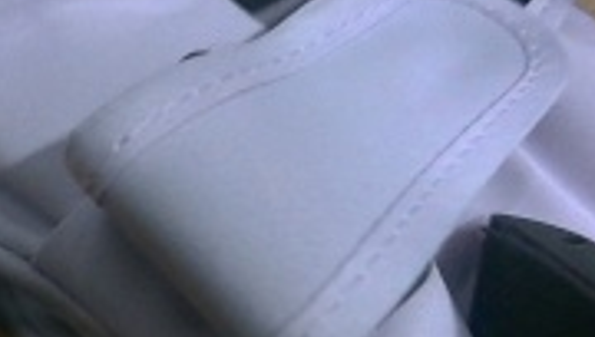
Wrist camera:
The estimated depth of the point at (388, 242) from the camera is 7.1 centimetres.
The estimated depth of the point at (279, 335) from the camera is 6.4 centimetres.
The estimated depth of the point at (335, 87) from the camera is 8.8 centimetres.
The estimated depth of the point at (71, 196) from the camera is 7.5 centimetres.
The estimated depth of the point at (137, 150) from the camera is 6.5 centimetres.
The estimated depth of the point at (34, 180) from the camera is 7.4 centimetres.
